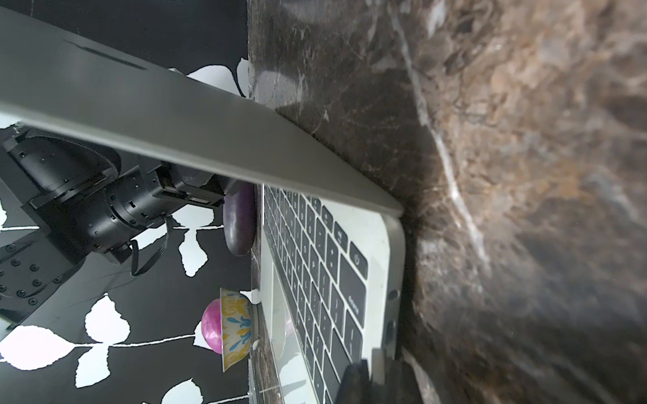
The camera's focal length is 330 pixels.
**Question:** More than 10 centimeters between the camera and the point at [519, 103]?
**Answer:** no

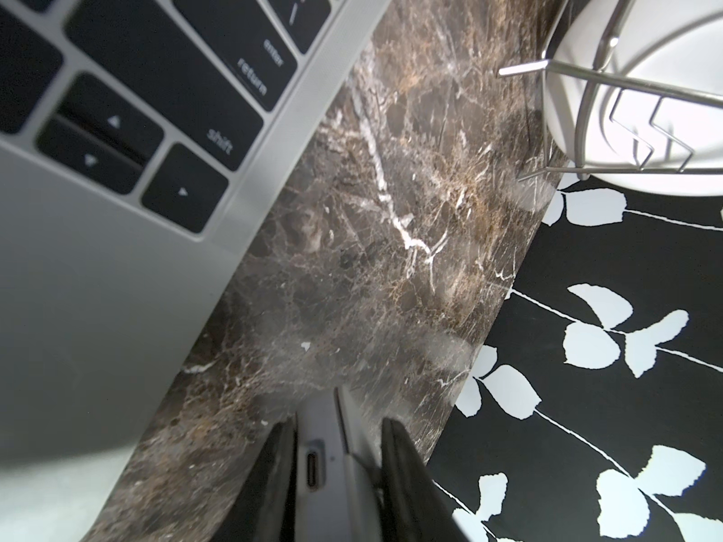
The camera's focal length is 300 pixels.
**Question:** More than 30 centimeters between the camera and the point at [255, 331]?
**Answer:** no

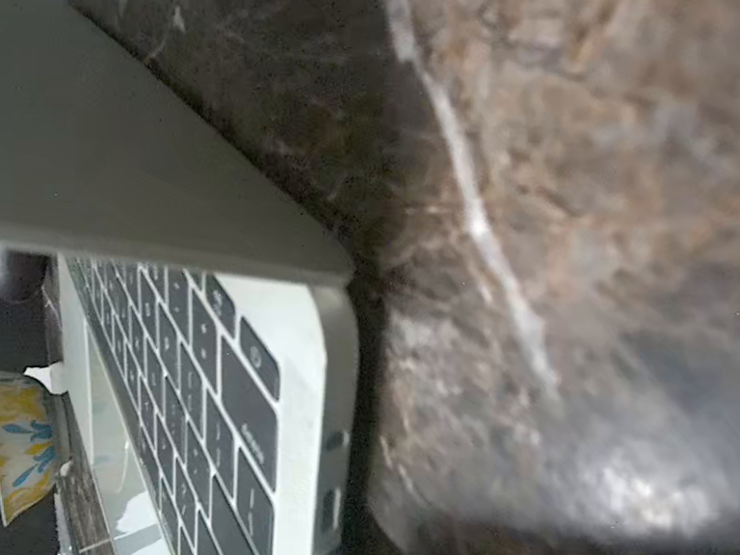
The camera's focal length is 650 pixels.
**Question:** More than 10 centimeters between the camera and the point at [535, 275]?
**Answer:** no

